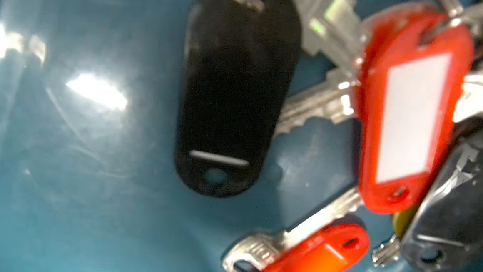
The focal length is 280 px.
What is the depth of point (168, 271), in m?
0.091
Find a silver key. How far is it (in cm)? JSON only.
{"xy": [259, 249], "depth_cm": 8.9}
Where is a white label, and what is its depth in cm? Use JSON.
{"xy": [417, 79], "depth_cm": 5.8}
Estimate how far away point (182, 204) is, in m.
0.077
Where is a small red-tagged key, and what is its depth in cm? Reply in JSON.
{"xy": [309, 265], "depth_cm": 9.1}
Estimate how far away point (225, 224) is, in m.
0.083
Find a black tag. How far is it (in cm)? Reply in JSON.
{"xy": [242, 44], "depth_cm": 5.4}
